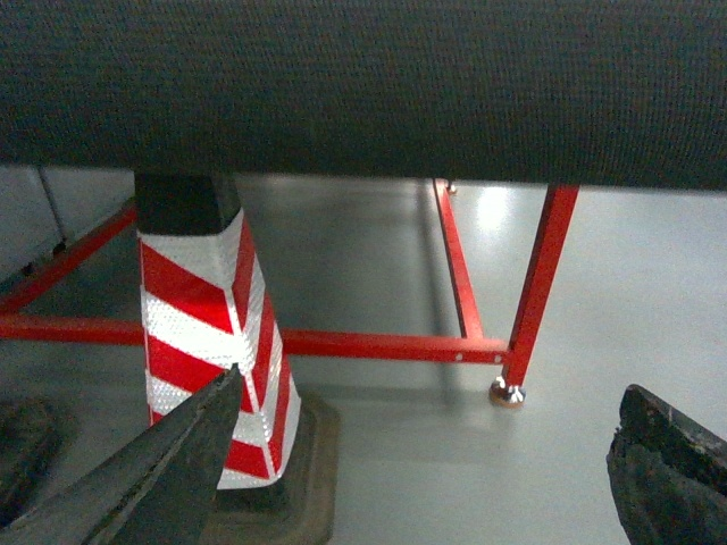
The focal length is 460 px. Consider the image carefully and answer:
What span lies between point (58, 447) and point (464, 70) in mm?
1032

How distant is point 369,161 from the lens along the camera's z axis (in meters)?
0.15

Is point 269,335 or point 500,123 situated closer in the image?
point 500,123

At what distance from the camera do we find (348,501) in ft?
2.63

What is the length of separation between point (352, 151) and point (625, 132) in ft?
0.28

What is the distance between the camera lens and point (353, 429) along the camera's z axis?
925 mm

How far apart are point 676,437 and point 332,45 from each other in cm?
12.2

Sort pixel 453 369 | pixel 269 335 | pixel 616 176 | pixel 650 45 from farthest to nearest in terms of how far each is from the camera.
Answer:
1. pixel 453 369
2. pixel 269 335
3. pixel 616 176
4. pixel 650 45

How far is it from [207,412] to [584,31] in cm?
13.4

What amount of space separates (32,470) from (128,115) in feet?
2.99

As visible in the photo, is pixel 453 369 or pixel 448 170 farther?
pixel 453 369

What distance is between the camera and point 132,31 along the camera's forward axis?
0.13m

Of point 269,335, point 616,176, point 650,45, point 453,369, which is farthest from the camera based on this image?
point 453,369

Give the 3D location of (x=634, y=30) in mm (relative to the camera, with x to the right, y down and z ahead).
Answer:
(71, -68, 122)

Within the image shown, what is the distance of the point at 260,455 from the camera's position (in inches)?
26.79

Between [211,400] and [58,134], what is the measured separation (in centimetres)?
11.3

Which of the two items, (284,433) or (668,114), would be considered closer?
(668,114)

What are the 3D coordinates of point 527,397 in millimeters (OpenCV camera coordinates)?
(345, 258, 1002)

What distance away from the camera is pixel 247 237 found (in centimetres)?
62.4

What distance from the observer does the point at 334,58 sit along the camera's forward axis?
0.13m

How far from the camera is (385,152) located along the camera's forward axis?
14.6 cm

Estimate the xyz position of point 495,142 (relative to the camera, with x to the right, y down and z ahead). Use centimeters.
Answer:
(3.9, -4.3, 14.2)

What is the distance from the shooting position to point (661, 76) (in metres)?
0.13
